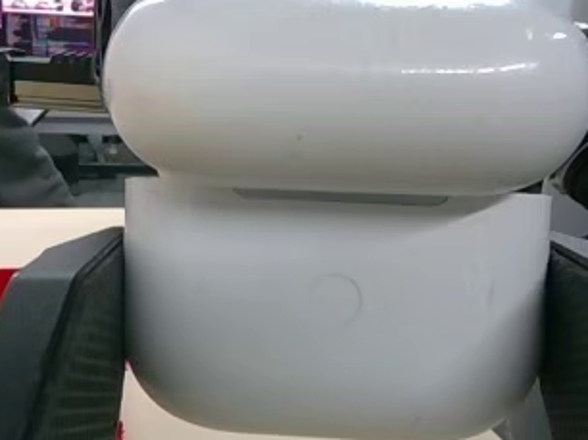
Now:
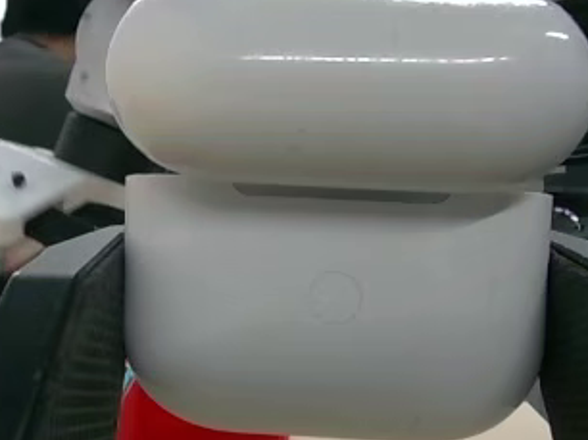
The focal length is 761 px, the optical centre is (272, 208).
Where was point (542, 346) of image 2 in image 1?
on the gripper
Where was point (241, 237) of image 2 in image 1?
moved
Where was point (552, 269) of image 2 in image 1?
on the gripper
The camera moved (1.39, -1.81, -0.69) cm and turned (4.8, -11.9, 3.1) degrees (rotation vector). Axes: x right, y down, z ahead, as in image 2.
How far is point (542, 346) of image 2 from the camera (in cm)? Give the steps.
In image 1: it moves with the camera, so can't triangulate
Depth by eye ≈ 9.0 cm
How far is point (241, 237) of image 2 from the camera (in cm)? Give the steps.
In image 1: it moved, so can't triangulate
Depth by eye ≈ 8.6 cm
